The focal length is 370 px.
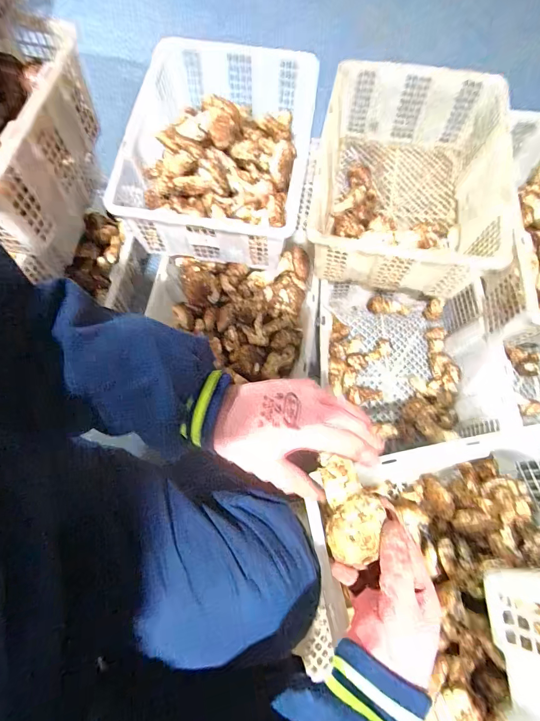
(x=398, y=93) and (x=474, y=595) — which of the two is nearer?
(x=474, y=595)

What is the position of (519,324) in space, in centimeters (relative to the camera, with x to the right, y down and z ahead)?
(45.4, -6.6, 66.4)

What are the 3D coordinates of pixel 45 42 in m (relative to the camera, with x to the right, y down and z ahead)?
(-0.361, -0.510, 0.588)

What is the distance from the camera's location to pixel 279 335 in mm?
799

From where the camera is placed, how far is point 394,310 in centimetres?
90.9

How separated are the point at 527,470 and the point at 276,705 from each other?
0.465 meters

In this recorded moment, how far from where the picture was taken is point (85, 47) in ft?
3.936

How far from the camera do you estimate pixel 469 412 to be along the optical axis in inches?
32.30

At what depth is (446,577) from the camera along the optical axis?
1.710 ft

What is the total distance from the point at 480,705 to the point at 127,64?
1.751 m

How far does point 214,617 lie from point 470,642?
13.63 inches

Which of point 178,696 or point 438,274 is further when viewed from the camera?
point 438,274

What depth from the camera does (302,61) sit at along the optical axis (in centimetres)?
79.0

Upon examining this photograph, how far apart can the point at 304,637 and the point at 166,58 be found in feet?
3.584

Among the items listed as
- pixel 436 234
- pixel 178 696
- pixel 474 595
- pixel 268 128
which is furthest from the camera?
pixel 268 128

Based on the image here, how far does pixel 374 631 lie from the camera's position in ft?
0.878

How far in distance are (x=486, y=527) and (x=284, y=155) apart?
74.2 centimetres

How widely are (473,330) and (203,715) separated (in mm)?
796

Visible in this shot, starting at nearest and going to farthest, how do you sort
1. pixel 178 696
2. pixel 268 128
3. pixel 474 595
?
pixel 178 696 < pixel 474 595 < pixel 268 128

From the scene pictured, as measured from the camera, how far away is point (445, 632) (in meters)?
0.487

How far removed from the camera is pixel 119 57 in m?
1.226

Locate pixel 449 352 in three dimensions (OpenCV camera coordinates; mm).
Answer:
(421, -19, 861)

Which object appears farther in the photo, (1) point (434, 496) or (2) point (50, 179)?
(2) point (50, 179)
